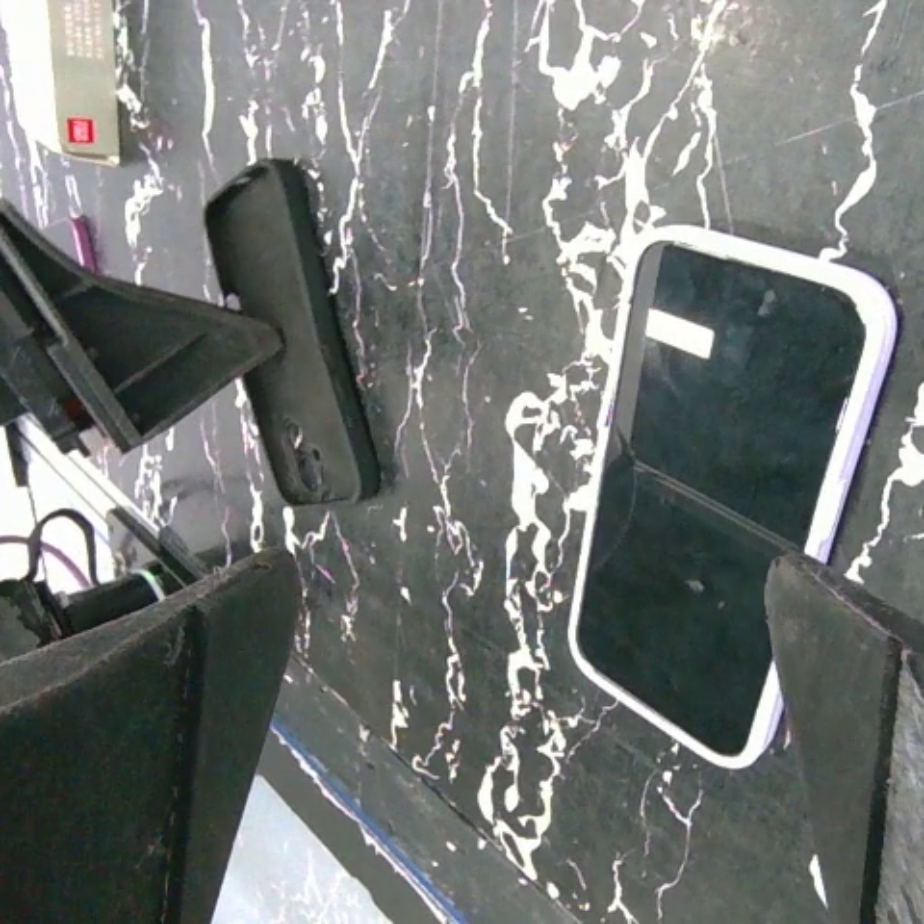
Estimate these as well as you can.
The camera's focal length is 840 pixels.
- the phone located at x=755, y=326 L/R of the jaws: right
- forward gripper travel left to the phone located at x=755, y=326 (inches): 3.2
